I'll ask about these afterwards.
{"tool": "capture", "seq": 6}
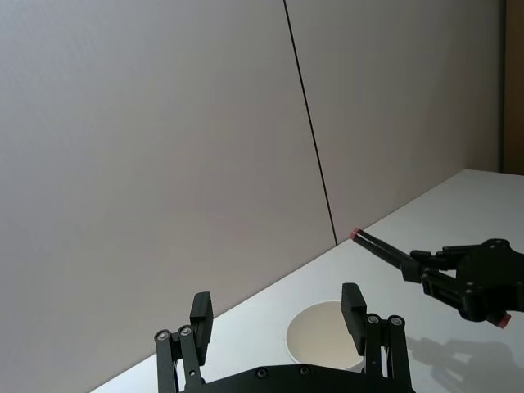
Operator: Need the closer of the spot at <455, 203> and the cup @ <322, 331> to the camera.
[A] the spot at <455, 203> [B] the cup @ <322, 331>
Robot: [B] the cup @ <322, 331>
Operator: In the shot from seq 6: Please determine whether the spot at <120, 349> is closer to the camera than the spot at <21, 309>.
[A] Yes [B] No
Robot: [B] No
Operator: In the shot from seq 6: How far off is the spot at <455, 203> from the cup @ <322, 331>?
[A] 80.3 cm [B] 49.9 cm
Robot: [B] 49.9 cm
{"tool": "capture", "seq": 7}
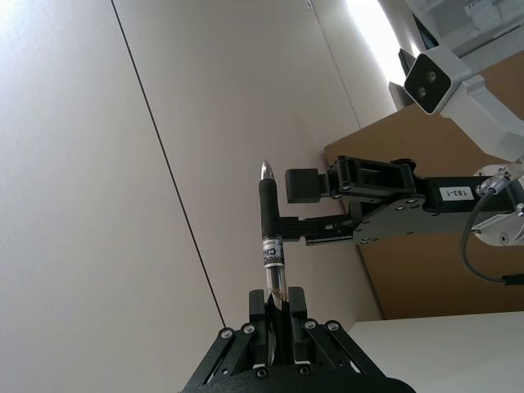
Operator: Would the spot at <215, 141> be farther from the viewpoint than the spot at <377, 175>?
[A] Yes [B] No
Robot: [A] Yes
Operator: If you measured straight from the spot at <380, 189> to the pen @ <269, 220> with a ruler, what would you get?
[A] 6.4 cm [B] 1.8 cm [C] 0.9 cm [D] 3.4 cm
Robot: [A] 6.4 cm
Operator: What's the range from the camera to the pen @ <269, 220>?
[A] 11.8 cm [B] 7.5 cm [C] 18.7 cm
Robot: [C] 18.7 cm
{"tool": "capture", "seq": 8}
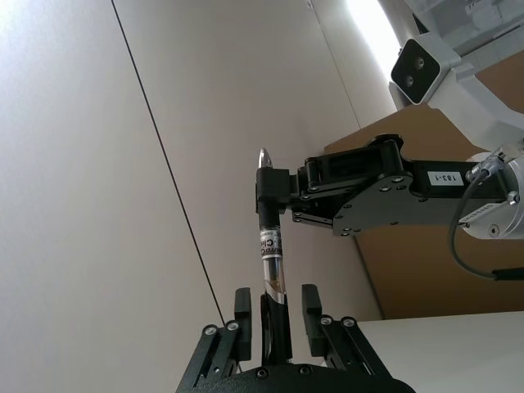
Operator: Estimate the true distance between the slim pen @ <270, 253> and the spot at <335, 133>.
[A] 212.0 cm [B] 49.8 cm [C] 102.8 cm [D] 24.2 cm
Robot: [C] 102.8 cm
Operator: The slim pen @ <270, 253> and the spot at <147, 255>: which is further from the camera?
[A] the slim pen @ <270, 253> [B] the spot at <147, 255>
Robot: [B] the spot at <147, 255>
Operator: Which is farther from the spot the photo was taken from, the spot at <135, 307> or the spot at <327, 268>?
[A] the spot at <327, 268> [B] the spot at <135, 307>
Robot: [A] the spot at <327, 268>
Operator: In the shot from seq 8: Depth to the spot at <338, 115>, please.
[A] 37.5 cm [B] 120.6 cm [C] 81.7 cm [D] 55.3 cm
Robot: [B] 120.6 cm
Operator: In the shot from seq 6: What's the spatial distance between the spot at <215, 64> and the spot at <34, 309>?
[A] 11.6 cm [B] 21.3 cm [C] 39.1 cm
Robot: [C] 39.1 cm
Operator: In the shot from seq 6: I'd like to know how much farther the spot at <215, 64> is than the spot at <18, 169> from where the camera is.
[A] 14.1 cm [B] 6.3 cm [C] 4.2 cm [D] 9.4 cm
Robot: [D] 9.4 cm
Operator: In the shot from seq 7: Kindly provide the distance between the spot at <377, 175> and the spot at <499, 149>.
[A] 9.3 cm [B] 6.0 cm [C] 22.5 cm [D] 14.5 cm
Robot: [D] 14.5 cm
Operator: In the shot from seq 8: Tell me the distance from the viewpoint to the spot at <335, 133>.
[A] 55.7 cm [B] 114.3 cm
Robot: [B] 114.3 cm
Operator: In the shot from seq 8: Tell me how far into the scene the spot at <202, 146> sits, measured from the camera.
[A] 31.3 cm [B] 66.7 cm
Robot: [B] 66.7 cm
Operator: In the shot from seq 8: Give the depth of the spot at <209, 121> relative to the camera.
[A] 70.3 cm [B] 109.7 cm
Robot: [A] 70.3 cm
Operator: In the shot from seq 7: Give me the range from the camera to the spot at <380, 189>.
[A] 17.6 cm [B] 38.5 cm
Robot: [A] 17.6 cm
